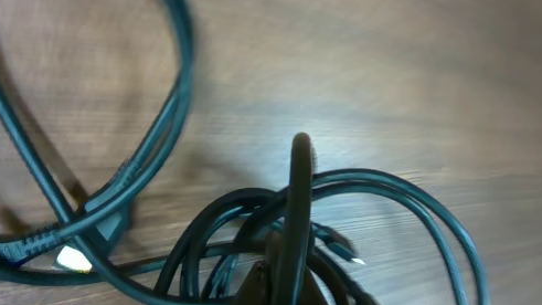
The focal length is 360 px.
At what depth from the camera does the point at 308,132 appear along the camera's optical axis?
0.228 metres

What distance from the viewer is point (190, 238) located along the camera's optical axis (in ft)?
0.537

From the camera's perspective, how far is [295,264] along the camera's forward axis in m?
0.077

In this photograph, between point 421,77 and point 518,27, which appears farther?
point 518,27

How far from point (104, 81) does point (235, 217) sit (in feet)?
0.284

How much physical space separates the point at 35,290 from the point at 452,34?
0.353 m

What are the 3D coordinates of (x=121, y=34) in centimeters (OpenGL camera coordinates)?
(-6.8, 5.4, -16.5)

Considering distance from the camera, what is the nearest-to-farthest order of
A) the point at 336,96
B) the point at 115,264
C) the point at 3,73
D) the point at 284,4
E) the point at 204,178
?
the point at 3,73 → the point at 115,264 → the point at 204,178 → the point at 284,4 → the point at 336,96

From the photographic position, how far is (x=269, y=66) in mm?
210

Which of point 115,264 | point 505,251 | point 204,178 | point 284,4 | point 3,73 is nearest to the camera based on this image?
point 3,73

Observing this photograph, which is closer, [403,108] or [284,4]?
[284,4]

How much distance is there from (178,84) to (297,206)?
117 mm

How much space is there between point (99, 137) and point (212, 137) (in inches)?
2.14

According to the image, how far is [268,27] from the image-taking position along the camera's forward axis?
20.9 cm

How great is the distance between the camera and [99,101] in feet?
0.527

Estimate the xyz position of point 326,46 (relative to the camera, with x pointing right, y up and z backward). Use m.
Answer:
(0.036, 0.069, -0.235)

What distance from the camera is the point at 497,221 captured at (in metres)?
0.381

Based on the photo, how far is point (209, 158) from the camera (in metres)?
0.191

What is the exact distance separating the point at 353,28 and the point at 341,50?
21mm

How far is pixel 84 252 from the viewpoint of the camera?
0.148 metres

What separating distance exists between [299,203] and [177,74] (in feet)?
0.388

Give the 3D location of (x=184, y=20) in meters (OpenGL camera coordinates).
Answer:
(-0.043, 0.066, -0.181)

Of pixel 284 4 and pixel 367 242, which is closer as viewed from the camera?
pixel 284 4
